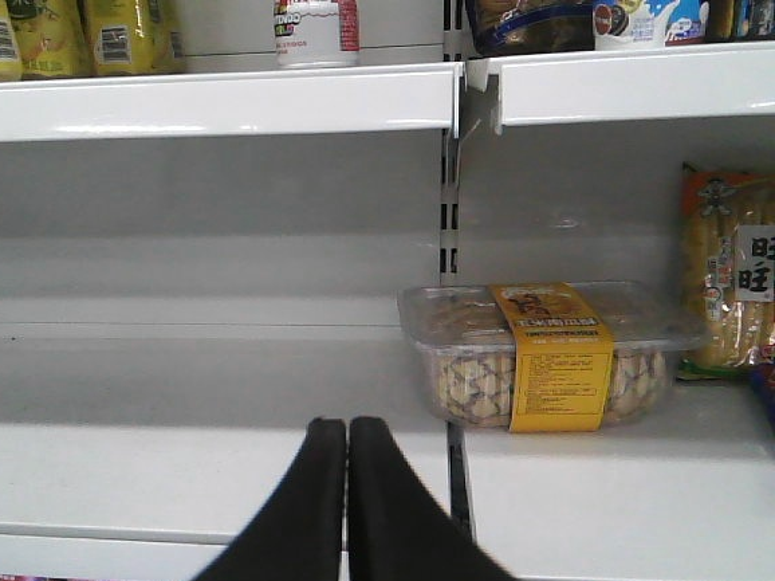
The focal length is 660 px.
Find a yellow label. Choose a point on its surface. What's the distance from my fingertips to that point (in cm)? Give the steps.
Where the fingertips would meet: pixel (345, 465), depth ≈ 12.0 cm
Yellow label: pixel (565, 345), depth ≈ 51.2 cm
Forward = object depth - fingertip depth = 51.2 - 12.0 = 39.2 cm
Right of the fingertips ≈ 16.9 cm
Down from the fingertips ≈ 0.5 cm
Distance = √(forward² + right² + down²) = √(39.2² + 16.9² + 0.5²) = 42.7 cm
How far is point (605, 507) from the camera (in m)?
0.462
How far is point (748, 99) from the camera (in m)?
0.295
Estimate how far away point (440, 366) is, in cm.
54.5
